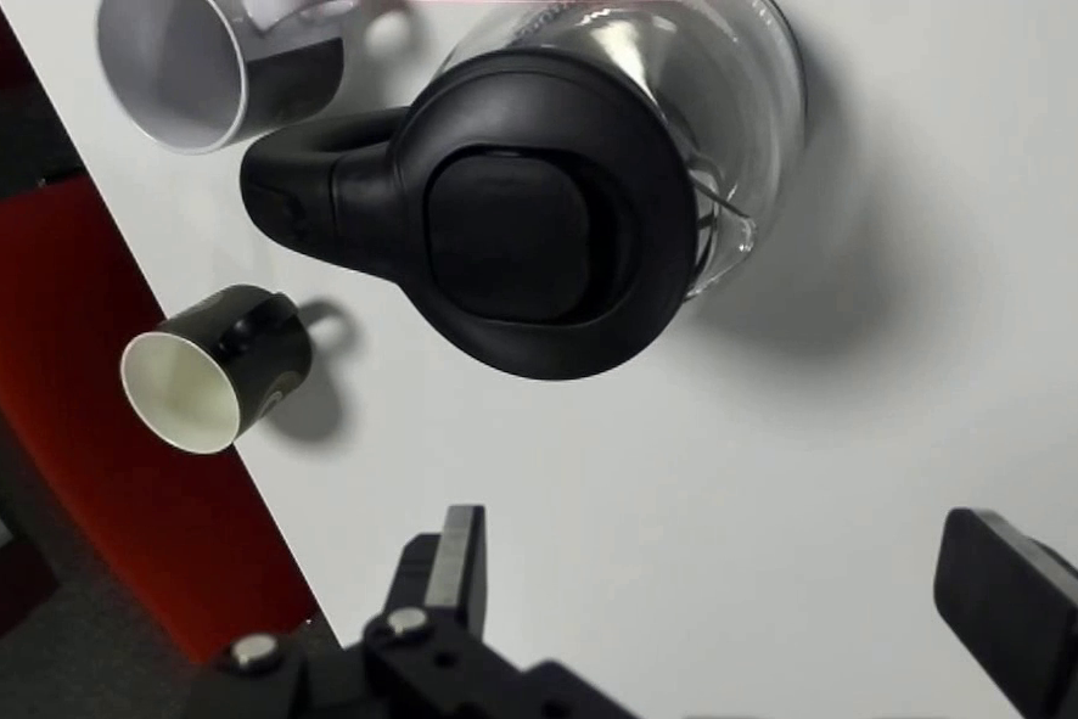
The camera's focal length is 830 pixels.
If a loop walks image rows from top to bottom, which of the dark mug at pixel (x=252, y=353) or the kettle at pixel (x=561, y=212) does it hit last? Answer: the dark mug
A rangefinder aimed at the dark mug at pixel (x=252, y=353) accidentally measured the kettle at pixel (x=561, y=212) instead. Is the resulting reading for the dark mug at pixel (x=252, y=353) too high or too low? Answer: too low
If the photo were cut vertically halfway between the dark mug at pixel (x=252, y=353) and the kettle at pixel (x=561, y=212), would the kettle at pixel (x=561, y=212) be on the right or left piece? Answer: right
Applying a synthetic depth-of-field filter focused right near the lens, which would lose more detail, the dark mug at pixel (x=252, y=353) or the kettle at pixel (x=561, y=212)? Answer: the dark mug
